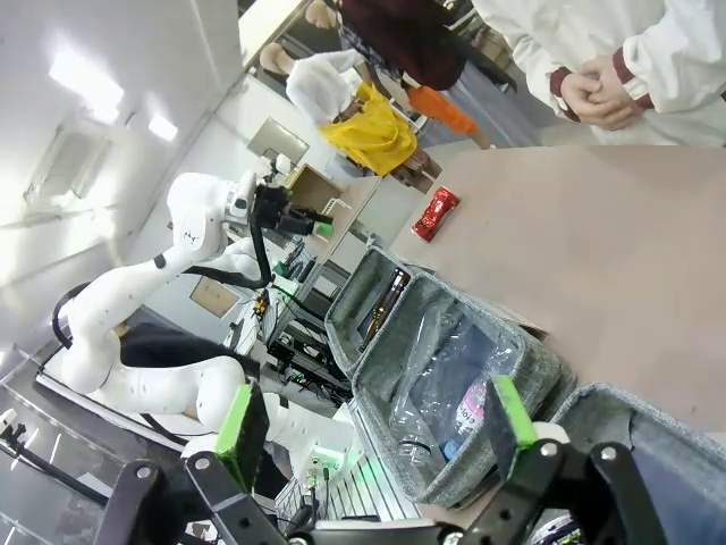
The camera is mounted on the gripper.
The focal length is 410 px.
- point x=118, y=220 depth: 377.6 centimeters
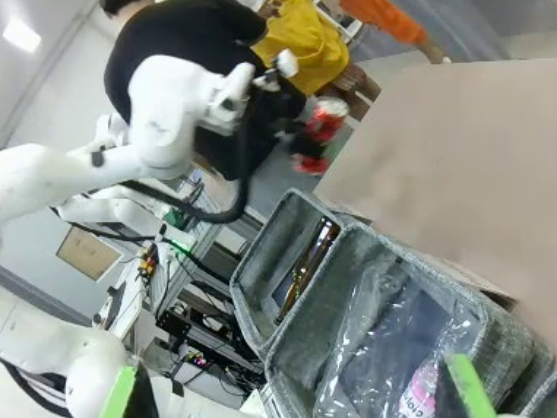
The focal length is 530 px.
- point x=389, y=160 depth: 88.9 centimeters
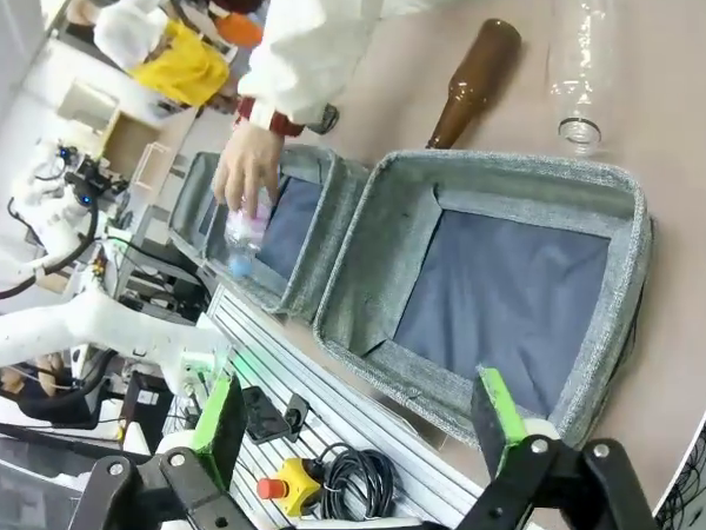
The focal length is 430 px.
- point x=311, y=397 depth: 74.5 centimeters
